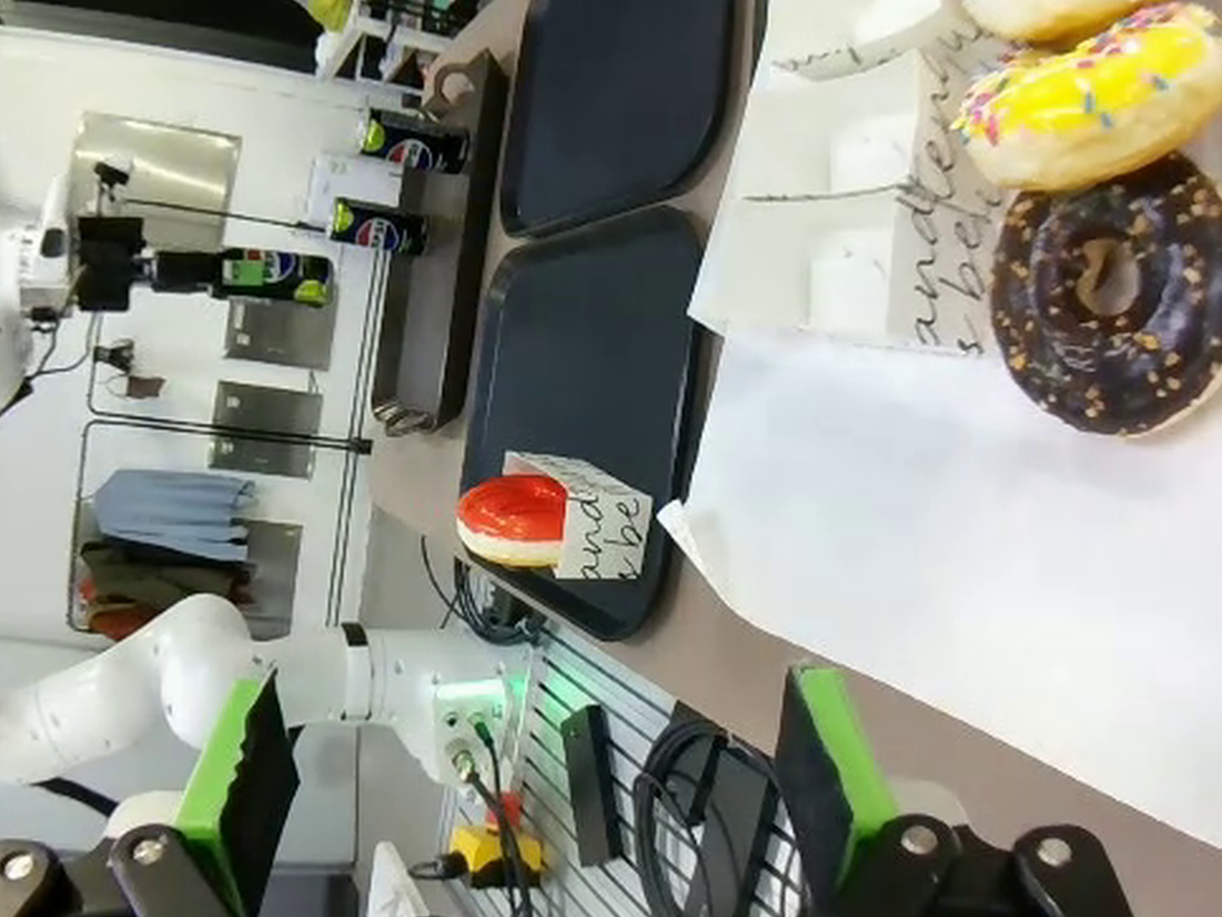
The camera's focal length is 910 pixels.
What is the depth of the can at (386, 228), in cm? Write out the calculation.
Physical span ≈ 11.1 cm
Opposite edges: (331, 217), (425, 237)
Apparent span = √((425 − 331)² + (237 − 217)²) = 96 px
Distance from the camera = focal length × physical span ÷ apparent span = 910 × 11.1 ÷ 96 = 105.2 cm
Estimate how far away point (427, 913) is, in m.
1.07
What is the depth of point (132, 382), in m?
3.42
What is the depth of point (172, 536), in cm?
352.1
